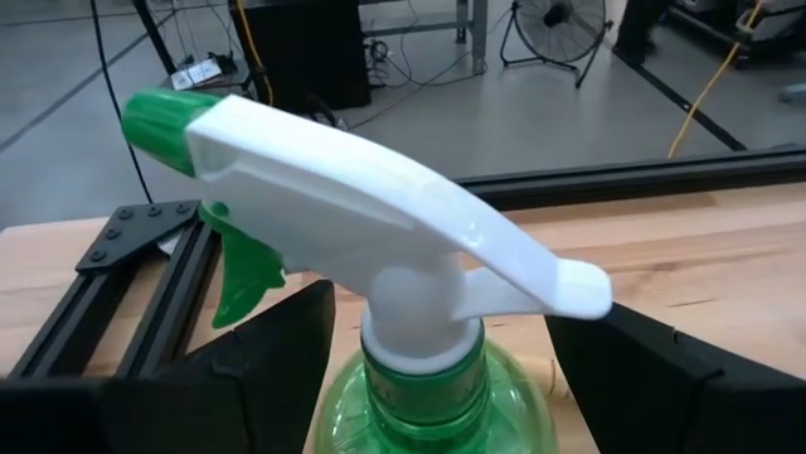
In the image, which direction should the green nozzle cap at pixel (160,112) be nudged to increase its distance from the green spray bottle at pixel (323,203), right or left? left
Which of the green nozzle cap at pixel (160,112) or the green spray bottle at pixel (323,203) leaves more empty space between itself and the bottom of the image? the green nozzle cap
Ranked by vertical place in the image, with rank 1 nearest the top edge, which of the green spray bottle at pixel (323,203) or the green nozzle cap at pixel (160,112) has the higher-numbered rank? the green spray bottle
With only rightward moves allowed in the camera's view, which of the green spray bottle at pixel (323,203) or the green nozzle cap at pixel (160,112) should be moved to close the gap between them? the green nozzle cap
